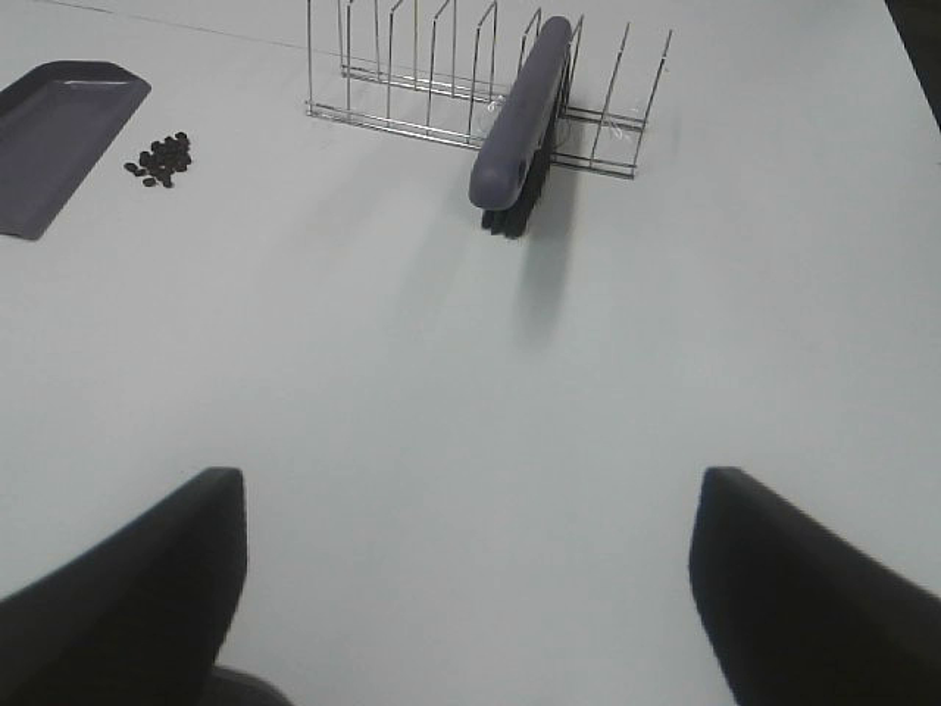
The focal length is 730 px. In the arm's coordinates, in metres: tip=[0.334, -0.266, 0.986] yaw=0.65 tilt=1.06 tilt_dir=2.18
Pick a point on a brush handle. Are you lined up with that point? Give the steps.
Brush handle: pixel (497, 175)
Spot straight below the gripper: below the picture
Gap right in the picture ≈ 0.029 m
Gap up in the picture ≈ 0.259 m
Picture right, in the arm's axes = (cos(yaw), sin(yaw)) = (cos(0.65), sin(0.65)) = (0.796, 0.605)
Picture up, in the arm's axes = (-sin(yaw), cos(yaw)) = (-0.605, 0.796)
Move = gap right * picture right + gap up * picture up = 0.029 * (0.796, 0.605) + 0.259 * (-0.605, 0.796) = (-0.134, 0.224) m
Goal = tip + move = (0.334, -0.266) + (-0.134, 0.224) = (0.200, -0.042) m
Distance to move = sqrt((-0.134)^2 + 0.224^2) = 0.261 m
Lined up (within 0.02 m)? 0.261 >= 0.02, so no
